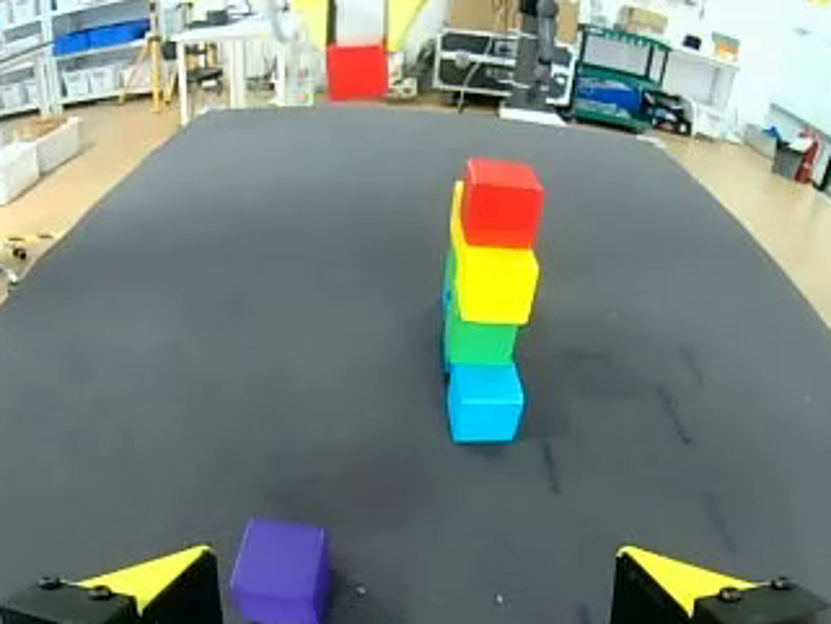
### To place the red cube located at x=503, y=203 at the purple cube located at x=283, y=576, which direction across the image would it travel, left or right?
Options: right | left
left

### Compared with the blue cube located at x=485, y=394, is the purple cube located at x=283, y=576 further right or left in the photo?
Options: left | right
left

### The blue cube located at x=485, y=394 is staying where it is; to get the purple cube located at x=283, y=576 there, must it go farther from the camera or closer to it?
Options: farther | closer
farther

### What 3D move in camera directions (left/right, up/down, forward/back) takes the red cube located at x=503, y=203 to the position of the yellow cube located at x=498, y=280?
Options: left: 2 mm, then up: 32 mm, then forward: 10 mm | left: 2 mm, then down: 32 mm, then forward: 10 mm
left: 2 mm, then down: 32 mm, then forward: 10 mm

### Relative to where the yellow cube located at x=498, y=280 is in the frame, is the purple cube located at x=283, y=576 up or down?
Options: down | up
down

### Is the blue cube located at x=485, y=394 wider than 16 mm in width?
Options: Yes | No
Yes

